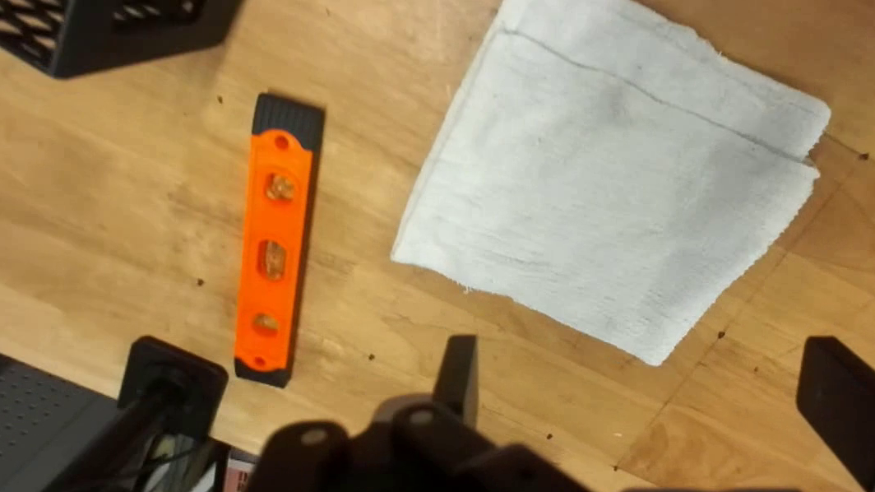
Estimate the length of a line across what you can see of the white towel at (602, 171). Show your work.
True size: about 22.8 cm
Endpoints: (452, 102), (767, 248)
Apparent size = sqrt((767 - 452)^2 + (248 - 102)^2) = 347 px
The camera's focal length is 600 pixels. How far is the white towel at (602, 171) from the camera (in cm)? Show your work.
Depth = focal length * true size / apparent size = 600 * 22.8 / 347 = 39.4 cm
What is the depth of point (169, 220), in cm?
43.6
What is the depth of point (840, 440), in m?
0.141
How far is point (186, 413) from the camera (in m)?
0.489
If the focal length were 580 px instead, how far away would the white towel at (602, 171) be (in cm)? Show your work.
Depth = focal length * true size / apparent size = 580 * 22.8 / 347 = 38.1 cm
